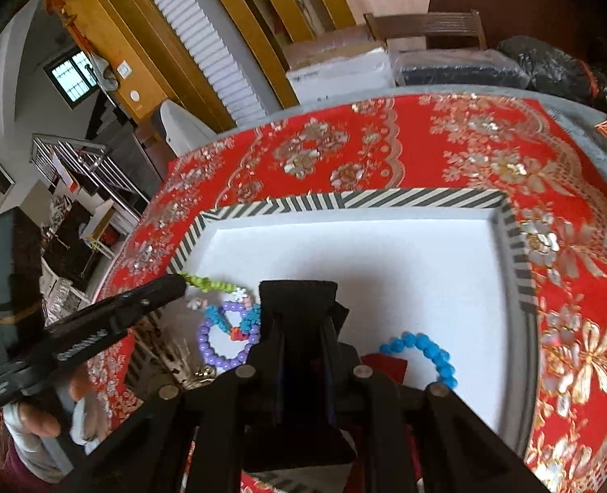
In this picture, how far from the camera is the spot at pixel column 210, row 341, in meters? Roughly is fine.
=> I'd say 0.22 meters.
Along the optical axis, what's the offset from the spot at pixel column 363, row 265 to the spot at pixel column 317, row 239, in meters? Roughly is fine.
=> The spot at pixel column 317, row 239 is 0.04 meters farther back.
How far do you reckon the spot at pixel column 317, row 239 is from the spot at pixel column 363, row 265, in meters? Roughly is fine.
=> About 0.06 meters, straight-line.
